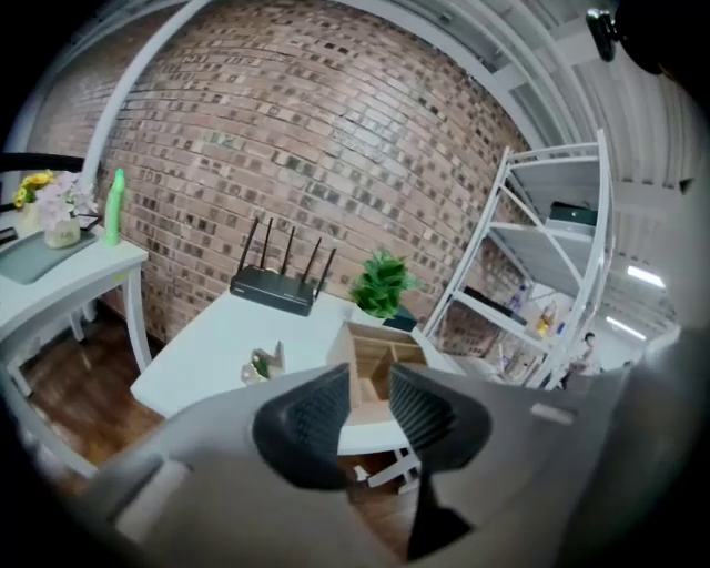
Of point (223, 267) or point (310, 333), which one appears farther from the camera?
point (223, 267)

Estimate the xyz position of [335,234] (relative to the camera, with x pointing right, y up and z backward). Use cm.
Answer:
(-10.3, 19.1, -66.3)

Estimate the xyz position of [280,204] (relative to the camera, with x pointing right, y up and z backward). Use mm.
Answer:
(-310, 296, -575)

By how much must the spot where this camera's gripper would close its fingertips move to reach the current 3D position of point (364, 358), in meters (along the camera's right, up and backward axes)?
(-0.001, -0.101, -0.207)

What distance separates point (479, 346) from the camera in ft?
3.732

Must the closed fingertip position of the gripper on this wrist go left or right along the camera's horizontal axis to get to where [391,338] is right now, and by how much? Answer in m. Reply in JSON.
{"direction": "right", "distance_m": 0.065}

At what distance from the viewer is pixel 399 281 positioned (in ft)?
1.474

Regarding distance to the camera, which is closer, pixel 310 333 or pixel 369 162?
pixel 310 333

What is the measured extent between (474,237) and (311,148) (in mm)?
864

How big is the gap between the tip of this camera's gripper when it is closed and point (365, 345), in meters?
0.206

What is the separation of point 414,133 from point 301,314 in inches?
34.23

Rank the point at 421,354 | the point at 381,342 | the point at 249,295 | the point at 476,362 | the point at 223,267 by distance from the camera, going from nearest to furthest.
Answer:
the point at 381,342 < the point at 421,354 < the point at 249,295 < the point at 223,267 < the point at 476,362

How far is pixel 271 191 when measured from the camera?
550 millimetres

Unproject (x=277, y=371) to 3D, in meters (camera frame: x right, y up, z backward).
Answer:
(-0.141, -0.152, -0.248)

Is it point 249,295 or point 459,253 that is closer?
point 249,295

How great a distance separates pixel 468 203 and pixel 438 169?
0.249 meters

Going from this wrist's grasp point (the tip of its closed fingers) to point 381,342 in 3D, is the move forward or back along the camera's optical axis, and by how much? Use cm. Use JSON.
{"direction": "forward", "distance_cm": 20.5}

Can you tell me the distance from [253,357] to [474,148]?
47.87 inches

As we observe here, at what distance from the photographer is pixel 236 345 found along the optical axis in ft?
0.898

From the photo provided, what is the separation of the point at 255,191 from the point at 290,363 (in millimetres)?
618

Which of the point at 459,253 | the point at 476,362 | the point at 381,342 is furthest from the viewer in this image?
the point at 476,362

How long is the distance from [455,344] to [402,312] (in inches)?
25.36

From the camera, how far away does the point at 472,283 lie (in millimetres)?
910

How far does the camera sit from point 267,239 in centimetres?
53.8

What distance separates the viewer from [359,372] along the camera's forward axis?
0.329 metres

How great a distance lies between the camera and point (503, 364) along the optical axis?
106.0 cm

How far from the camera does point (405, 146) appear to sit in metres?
0.600
